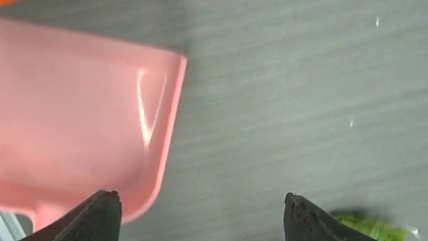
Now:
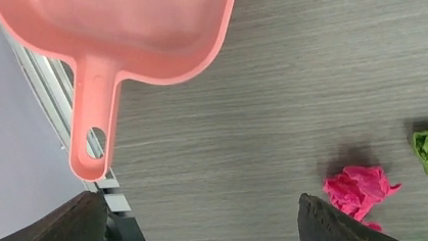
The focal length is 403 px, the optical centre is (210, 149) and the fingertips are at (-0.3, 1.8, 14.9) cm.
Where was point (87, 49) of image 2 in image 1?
[40, 198]
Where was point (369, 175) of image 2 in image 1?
out of view
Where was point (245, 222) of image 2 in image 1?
out of view
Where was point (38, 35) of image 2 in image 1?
out of view
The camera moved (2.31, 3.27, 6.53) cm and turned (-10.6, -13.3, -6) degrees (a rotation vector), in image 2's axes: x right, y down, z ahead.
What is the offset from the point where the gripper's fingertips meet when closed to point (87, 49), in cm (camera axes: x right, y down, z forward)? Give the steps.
Same point in image 1: (40, 198)
Lens distortion: small
Corrected for the turn = (40, 198) rotated by (10.6, 13.3, 6) degrees = (142, 110)
Shift in y = 110 − 49 = 61 px
Pixels from centre = 110 − 149 = -39 px
Depth = (focal length × move down − pixels from centre × move ahead) / shift = (403 × 3.27 − (-39) × 6.53) / 61 = (1317.81 − (-254.67)) / 61 = 1572.48 / 61 = 25.8 cm
Right of the camera = (x − centre x) × depth / focal length = (87 − 210) × 25.8 / 403 = -7.9 cm
Down from the camera = (y − centre y) × depth / focal length = (49 − 149) × 25.8 / 403 = -6.4 cm
Offset = (right, down, depth) − fingertips = (-7.9, -6.4, 25.8) − (-0.3, 1.8, 14.9) = (-7.6, -8.2, 10.9) cm
Between the fingers? no
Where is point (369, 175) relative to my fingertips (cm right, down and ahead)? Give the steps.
Same point in image 1: out of view, so can't triangulate
Depth by eye ≈ 25.0 cm
Right of the camera = (x − centre x) × depth / focal length = (369 − 210) × 25.0 / 403 = 9.9 cm
Down from the camera = (y − centre y) × depth / focal length = (175 − 149) × 25.0 / 403 = 1.6 cm
Offset = (right, down, depth) − fingertips = (9.9, 1.6, 25.0) − (-0.3, 1.8, 14.9) = (10.2, -0.2, 10.1) cm
Between the fingers? no
